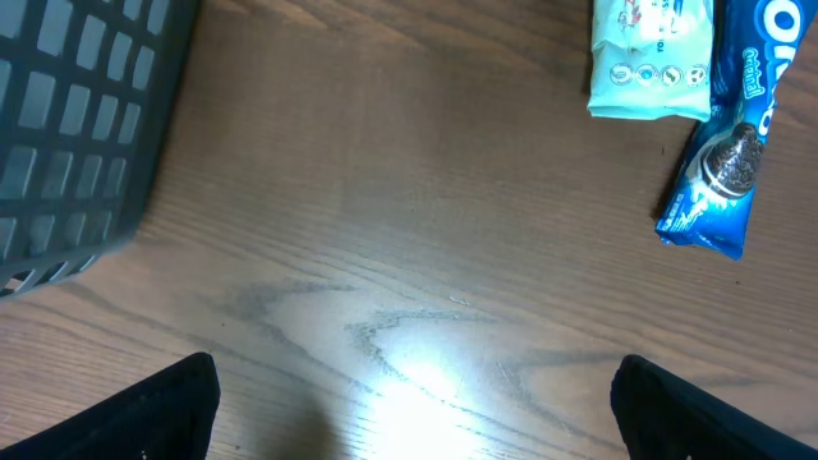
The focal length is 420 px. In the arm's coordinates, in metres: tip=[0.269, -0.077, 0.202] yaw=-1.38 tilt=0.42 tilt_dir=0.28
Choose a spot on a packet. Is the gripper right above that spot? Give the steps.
Packet: pixel (652, 46)
Going straight down, the gripper lands at: (420, 265)
Offset right in the image: about 0.145 m
Offset up in the image: about 0.144 m
Image right, in the arm's axes = (cos(yaw), sin(yaw)) = (cos(-1.38), sin(-1.38)) = (0.190, -0.982)
Image up, in the arm's axes = (-sin(yaw), cos(yaw)) = (0.982, 0.190)
Move = offset right * image right + offset up * image up = 0.145 * (0.190, -0.982) + 0.144 * (0.982, 0.190) = (0.169, -0.115) m
Goal = tip + move = (0.269, -0.077) + (0.169, -0.115) = (0.438, -0.192) m
Length of the move = sqrt(0.169^2 + (-0.115)^2) = 0.204 m
Lined up (within 0.02 m)? 0.204 >= 0.02, so no
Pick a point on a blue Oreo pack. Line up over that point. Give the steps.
Blue Oreo pack: pixel (762, 31)
Going straight down, the gripper lands at: (420, 265)
Offset right in the image: about 0.202 m
Offset up in the image: about 0.148 m
Image right, in the arm's axes = (cos(yaw), sin(yaw)) = (cos(-1.38), sin(-1.38)) = (0.190, -0.982)
Image up, in the arm's axes = (-sin(yaw), cos(yaw)) = (0.982, 0.190)
Move = offset right * image right + offset up * image up = 0.202 * (0.190, -0.982) + 0.148 * (0.982, 0.190) = (0.184, -0.170) m
Goal = tip + move = (0.269, -0.077) + (0.184, -0.170) = (0.453, -0.247) m
Length of the move = sqrt(0.184^2 + (-0.170)^2) = 0.251 m
Lined up before the move (within 0.02 m)? 0.251 >= 0.02, so no
